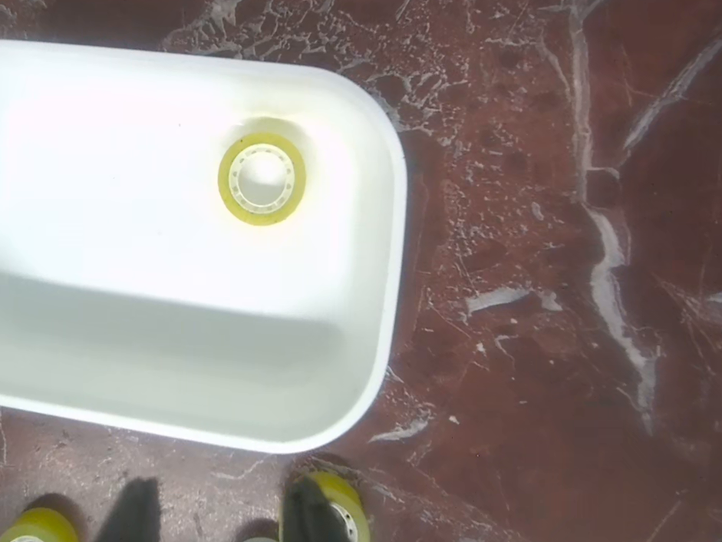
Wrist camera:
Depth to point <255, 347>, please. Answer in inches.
11.6 inches

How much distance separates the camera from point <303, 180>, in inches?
10.9 inches

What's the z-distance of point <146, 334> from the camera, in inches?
11.2 inches

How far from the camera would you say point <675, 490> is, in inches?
13.6 inches

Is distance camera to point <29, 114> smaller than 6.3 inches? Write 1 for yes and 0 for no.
0

